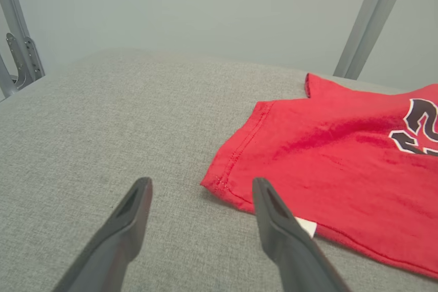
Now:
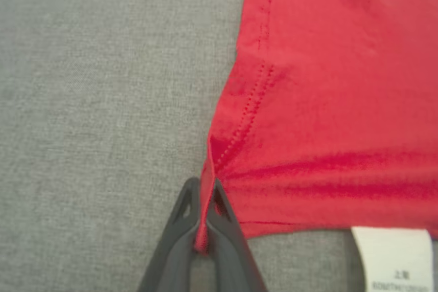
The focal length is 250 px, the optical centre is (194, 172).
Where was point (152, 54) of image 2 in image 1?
[199, 167]
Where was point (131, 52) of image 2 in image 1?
[185, 163]
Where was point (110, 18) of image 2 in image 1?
[172, 134]
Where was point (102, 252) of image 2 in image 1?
out of view
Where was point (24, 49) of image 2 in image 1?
[113, 147]
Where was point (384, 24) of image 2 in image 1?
[357, 165]
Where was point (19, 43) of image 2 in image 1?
[110, 142]
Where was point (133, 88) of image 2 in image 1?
[186, 189]
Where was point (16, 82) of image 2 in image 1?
[108, 171]
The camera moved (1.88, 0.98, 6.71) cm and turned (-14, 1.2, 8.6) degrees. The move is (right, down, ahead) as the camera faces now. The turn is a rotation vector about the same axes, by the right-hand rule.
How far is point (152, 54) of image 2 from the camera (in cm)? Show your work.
Same point in image 1: (199, 167)
Lens distortion: small
Without the rotation = (199, 167) rotated by (14, -1.2, -8.6) degrees = (188, 104)
Shift in y = 104 − 54 = 50 px
Pixels from centre = 104 − 172 = -68 px
Depth = (focal length × move down − pixels from centre × move ahead) / shift = (250 × 0.98 − (-68) × 6.71) / 50 = (245 − (-456.28)) / 50 = 701.28 / 50 = 14.0 cm
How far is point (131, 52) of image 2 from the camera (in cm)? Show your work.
Same point in image 1: (185, 163)
Lens distortion: small
Without the rotation = (185, 163) rotated by (14, -1.2, -8.6) degrees = (173, 102)
Shift in y = 102 − 52 = 50 px
Pixels from centre = 102 − 172 = -70 px
Depth = (focal length × move down − pixels from centre × move ahead) / shift = (250 × 0.98 − (-70) × 6.71) / 50 = (245 − (-469.7)) / 50 = 714.7 / 50 = 14.3 cm
